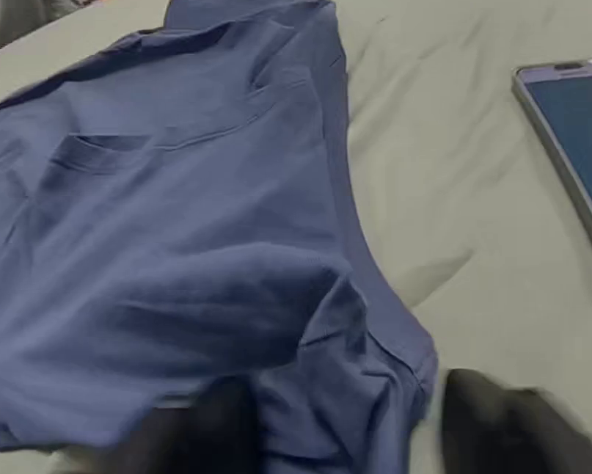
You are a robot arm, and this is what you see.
What depth would a depth sensor at the camera report for the spot at (360, 16) (cm)?
=> The depth at the spot at (360, 16) is 33.4 centimeters.
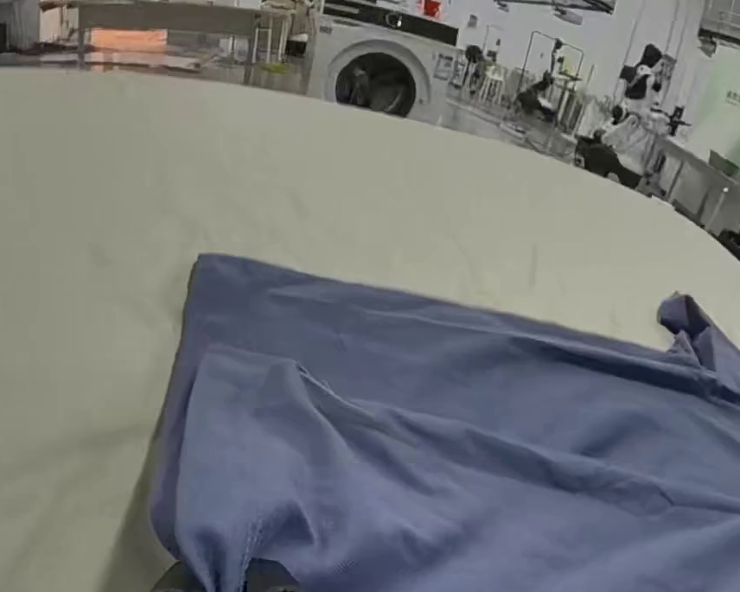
What depth would a depth sensor at the camera report for the spot at (5, 470) (cm)?
=> The depth at the spot at (5, 470) is 15.6 centimeters.
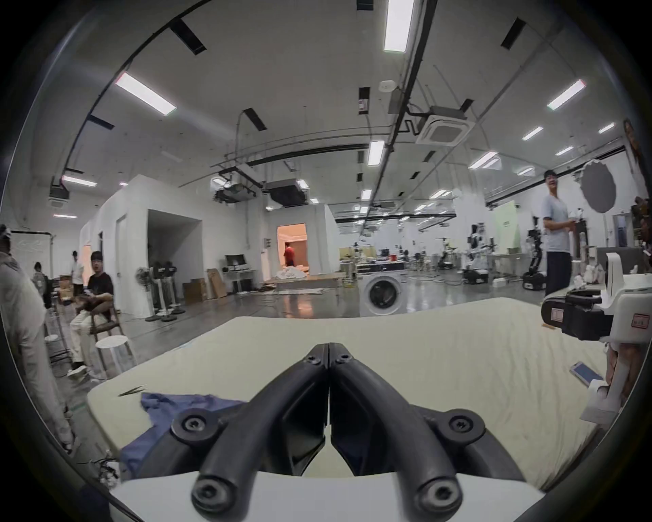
What depth would a depth sensor at the camera report for the spot at (272, 320) (cm)?
=> The depth at the spot at (272, 320) is 119.5 centimeters.
